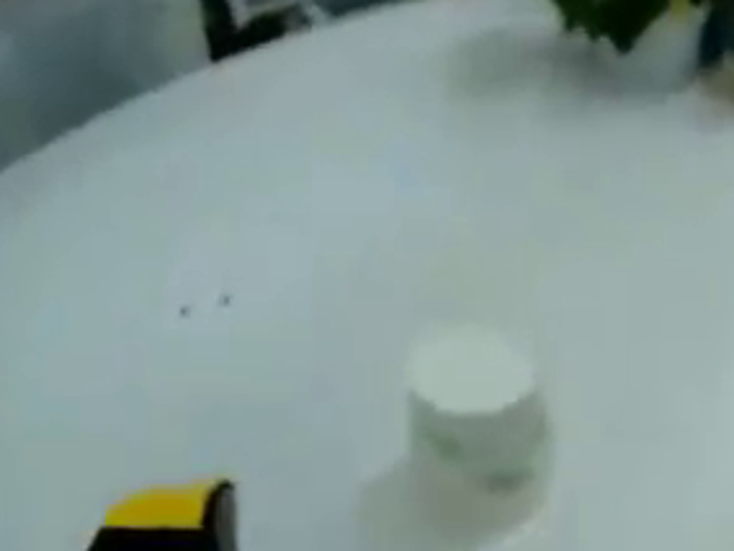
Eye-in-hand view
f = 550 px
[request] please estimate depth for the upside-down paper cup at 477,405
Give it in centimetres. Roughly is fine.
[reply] Depth: 19 centimetres.
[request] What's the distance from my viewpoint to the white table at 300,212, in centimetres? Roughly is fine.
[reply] 46 centimetres or so.
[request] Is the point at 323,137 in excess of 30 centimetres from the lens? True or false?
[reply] true
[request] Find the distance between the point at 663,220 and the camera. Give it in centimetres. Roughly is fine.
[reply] Looks like 37 centimetres.
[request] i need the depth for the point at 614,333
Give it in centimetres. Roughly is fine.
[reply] Its depth is about 30 centimetres.
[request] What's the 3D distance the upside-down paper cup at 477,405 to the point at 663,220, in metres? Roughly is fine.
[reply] Estimated: 0.28 metres.
